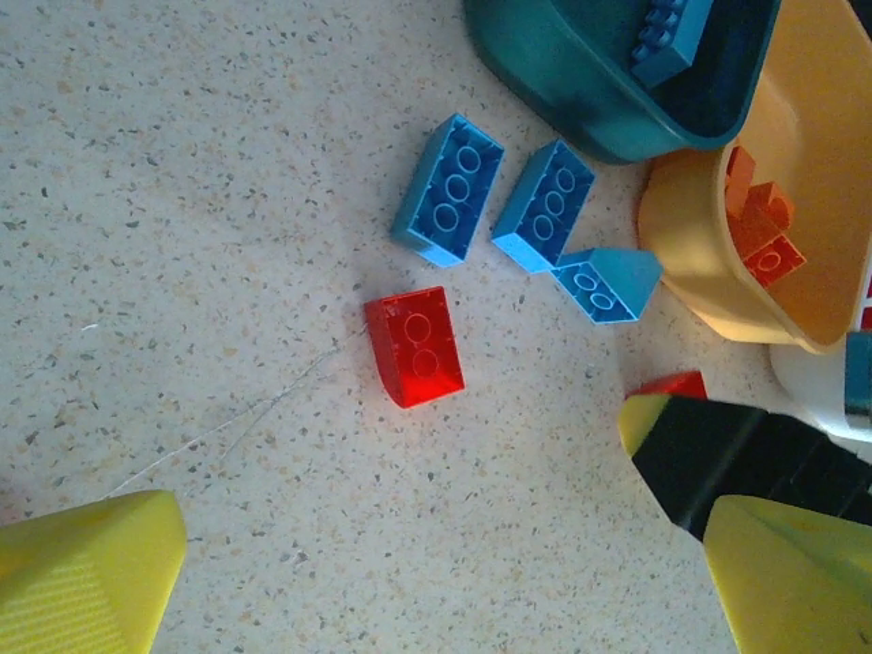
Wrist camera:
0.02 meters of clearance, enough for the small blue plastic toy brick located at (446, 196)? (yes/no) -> No
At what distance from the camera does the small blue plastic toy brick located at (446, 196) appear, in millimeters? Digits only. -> 243
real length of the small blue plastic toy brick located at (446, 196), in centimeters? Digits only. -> 6.7
